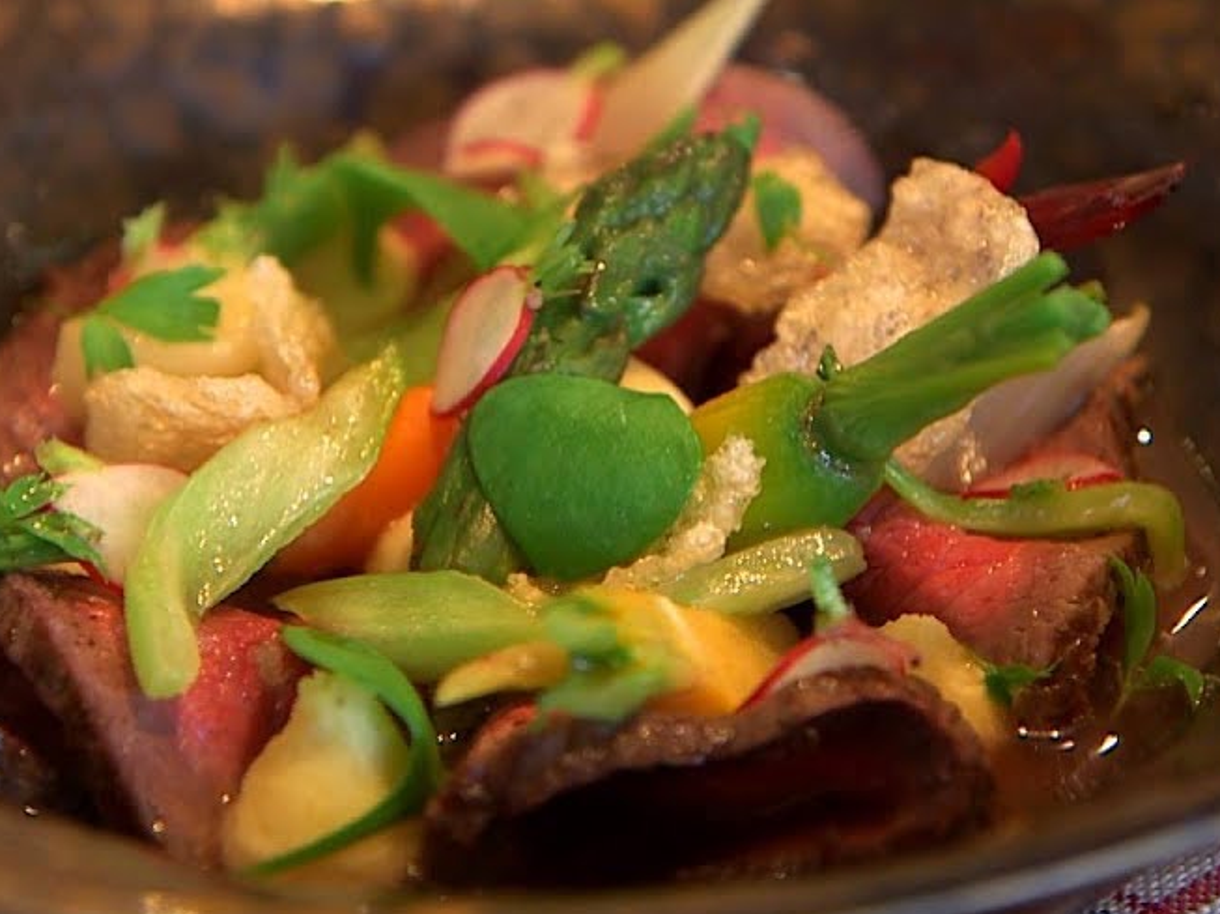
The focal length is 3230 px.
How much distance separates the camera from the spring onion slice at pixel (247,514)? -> approximately 12 inches
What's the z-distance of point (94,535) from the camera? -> approximately 12 inches
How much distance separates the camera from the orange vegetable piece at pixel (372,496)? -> approximately 13 inches
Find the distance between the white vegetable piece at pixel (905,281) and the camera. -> approximately 13 inches
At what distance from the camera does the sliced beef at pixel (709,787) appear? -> approximately 11 inches
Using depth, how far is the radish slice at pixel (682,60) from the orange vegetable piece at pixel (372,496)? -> approximately 3 inches
